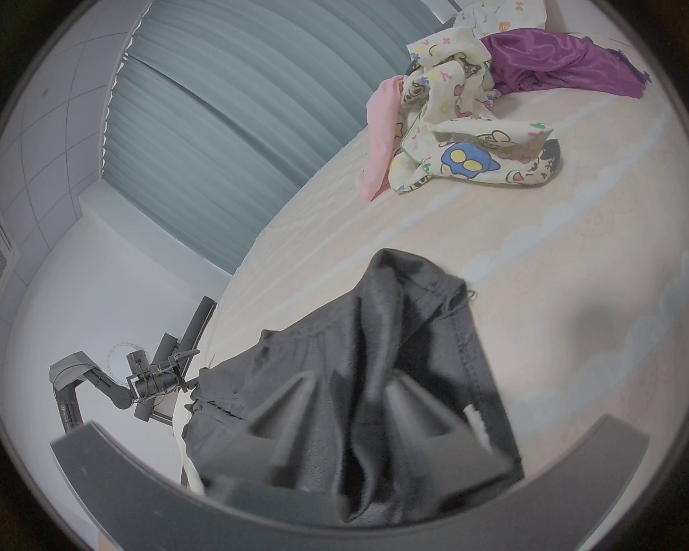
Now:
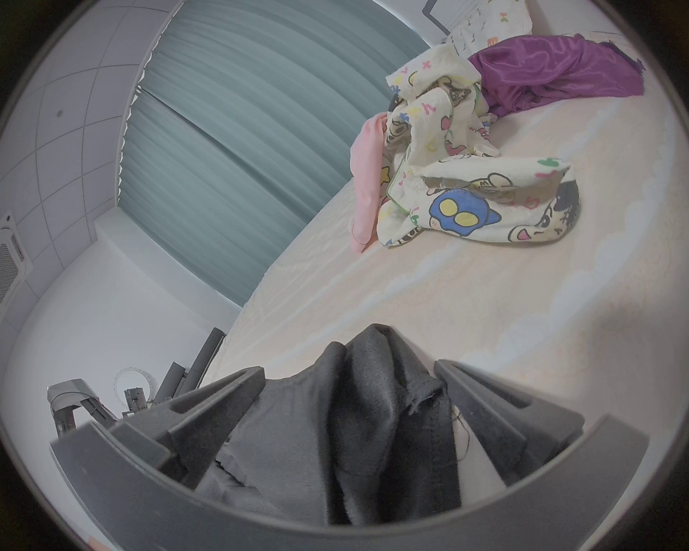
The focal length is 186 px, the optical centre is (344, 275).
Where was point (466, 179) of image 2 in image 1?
[474, 134]
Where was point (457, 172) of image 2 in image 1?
[467, 128]
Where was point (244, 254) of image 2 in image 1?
[234, 220]
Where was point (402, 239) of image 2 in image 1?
[413, 185]
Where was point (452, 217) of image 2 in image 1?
[461, 164]
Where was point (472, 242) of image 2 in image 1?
[476, 184]
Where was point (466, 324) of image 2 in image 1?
[474, 238]
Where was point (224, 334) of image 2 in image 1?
[215, 302]
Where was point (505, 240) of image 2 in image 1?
[503, 181]
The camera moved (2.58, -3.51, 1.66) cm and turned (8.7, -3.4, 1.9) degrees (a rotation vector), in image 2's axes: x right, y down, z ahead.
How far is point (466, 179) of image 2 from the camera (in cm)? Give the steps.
Match in image 1: (474, 134)
Lens distortion: too large to triangulate
Estimated depth ~ 9.2 cm
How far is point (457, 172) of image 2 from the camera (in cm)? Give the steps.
Match in image 1: (467, 128)
Lens distortion: too large to triangulate
Estimated depth ~ 9.8 cm
